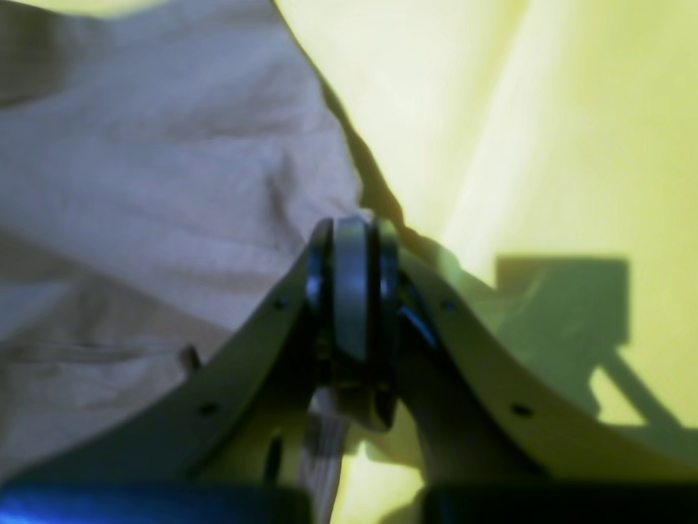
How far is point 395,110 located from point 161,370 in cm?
14.2

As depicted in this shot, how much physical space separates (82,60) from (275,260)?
127mm

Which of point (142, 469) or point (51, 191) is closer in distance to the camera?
point (142, 469)

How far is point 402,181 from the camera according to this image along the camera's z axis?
0.151 meters

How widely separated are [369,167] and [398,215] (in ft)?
0.069

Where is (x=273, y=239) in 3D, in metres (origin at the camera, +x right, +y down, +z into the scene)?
(-0.028, -0.008, 0.150)

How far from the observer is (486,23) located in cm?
14.2

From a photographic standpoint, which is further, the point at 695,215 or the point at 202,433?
the point at 695,215

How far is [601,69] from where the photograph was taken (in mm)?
137

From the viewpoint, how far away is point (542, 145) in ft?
0.468

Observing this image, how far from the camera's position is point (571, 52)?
13.8 cm

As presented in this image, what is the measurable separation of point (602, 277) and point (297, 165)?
0.119 metres

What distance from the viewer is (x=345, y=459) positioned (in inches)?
6.55

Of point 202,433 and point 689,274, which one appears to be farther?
point 689,274

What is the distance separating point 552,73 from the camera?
14.0cm

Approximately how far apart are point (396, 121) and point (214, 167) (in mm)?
72

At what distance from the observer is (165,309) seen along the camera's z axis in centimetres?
16.9

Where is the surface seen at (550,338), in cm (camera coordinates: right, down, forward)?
(7.6, 2.9, 14.7)

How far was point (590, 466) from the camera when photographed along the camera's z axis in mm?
48

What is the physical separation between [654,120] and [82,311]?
0.238 metres

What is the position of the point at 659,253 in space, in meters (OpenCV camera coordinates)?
(0.111, -0.003, 0.139)
